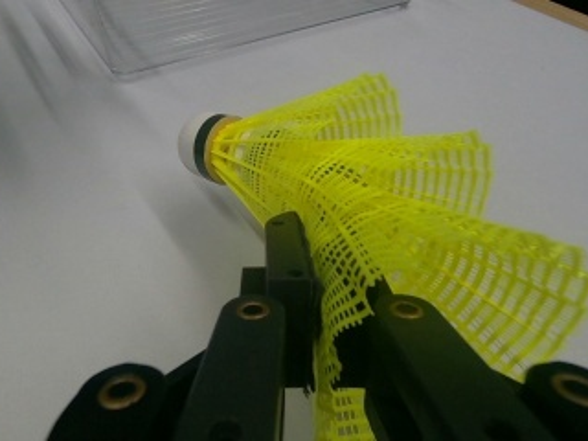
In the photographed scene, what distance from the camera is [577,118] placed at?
0.252 metres

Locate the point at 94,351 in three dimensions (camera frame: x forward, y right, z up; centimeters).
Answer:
(13.1, -6.7, -4.4)

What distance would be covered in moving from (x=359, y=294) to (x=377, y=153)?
0.195 feet

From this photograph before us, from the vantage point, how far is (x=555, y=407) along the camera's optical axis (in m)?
0.053

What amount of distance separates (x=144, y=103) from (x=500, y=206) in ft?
0.638

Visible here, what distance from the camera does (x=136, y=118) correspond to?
213 millimetres

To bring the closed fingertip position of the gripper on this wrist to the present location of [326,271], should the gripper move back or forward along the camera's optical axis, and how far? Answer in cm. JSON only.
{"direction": "back", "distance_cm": 2.9}

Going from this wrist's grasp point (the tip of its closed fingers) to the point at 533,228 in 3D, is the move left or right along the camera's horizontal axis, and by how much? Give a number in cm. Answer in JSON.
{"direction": "right", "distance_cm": 10.7}

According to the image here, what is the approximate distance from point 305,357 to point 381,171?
0.063 m

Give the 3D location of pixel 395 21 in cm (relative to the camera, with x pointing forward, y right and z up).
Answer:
(32.1, 8.1, 15.9)

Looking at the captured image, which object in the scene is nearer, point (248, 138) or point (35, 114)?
point (248, 138)

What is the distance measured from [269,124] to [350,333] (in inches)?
3.09

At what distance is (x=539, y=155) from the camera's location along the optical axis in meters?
0.225

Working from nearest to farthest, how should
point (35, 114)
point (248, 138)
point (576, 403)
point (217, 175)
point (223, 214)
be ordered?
point (576, 403) < point (248, 138) < point (217, 175) < point (223, 214) < point (35, 114)

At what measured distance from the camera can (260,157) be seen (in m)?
0.124

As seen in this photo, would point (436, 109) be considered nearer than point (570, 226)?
No

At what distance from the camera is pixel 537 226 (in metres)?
0.189

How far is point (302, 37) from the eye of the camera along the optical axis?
0.289 meters

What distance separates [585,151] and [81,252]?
263mm

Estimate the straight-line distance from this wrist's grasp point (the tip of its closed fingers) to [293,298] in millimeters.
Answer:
38

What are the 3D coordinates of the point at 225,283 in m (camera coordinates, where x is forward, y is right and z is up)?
(0.153, -0.027, -0.024)

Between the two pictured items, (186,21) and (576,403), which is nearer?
(576,403)

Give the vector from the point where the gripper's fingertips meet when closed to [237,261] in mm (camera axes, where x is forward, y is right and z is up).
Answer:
(47, -25, -10)

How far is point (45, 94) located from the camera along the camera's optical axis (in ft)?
0.716

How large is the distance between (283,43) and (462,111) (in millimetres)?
128

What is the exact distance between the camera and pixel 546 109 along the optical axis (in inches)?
10.08

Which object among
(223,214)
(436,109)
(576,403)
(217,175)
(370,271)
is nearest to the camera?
(576,403)
